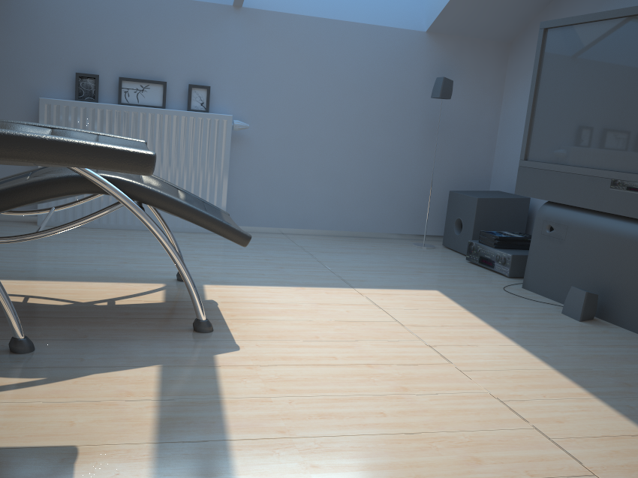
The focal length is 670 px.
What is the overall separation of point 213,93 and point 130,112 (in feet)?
1.87

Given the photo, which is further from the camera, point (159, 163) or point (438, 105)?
point (438, 105)

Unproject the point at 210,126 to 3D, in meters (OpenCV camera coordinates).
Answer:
(-0.71, -0.74, 4.36)

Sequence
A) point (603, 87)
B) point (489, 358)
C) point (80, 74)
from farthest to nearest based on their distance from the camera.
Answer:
point (80, 74) > point (603, 87) > point (489, 358)

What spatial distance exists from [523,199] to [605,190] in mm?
1286

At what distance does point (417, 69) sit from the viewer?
4.83 meters

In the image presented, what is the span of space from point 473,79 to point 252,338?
3.28 m

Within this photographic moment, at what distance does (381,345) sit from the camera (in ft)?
8.12

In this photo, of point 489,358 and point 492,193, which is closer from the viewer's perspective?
point 489,358

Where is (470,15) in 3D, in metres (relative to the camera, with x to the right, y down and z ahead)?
(1.04, -1.53, 4.64)

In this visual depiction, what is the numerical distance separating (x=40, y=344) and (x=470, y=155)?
371 centimetres

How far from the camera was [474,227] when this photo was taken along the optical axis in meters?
4.47

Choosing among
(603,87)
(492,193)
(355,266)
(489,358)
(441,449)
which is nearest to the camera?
(441,449)

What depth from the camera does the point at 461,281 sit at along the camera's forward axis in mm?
3753

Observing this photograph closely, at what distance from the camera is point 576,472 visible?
1647mm

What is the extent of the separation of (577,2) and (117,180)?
333 cm

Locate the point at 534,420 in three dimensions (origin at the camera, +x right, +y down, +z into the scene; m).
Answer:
(0.62, 0.53, 1.94)

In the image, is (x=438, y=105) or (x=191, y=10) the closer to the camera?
(x=191, y=10)

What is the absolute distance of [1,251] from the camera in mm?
3391

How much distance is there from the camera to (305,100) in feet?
15.2

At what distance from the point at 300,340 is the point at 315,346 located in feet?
0.25

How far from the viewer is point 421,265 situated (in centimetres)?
410

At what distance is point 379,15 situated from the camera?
4.72 metres
